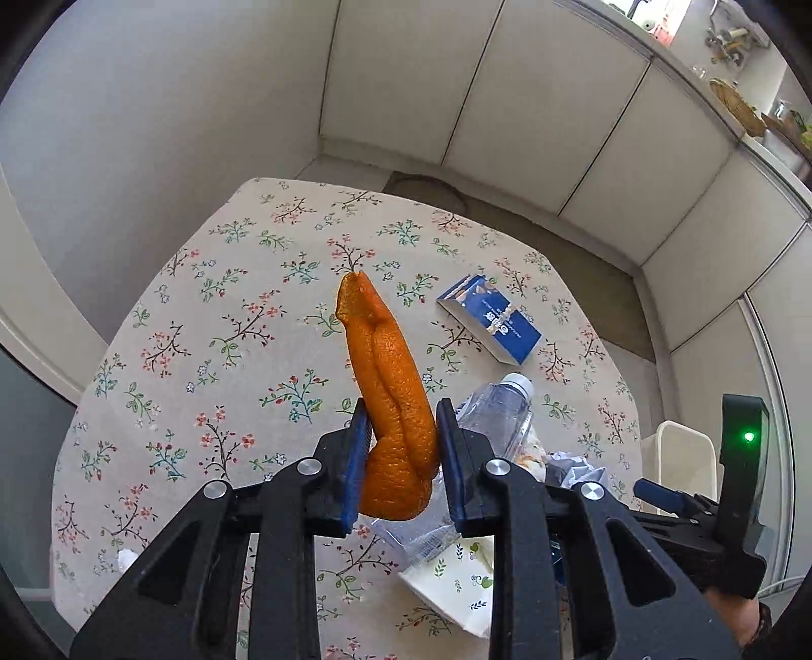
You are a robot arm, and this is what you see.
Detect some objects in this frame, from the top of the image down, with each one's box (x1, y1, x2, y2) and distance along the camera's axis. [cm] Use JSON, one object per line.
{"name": "blue and white box", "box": [437, 275, 542, 365], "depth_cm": 31.1}
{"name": "clear plastic bottle", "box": [371, 373, 533, 567], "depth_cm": 23.3}
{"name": "white patterned napkin", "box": [399, 426, 548, 638], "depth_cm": 16.5}
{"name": "crumpled plastic wrapper", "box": [545, 451, 610, 490], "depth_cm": 22.0}

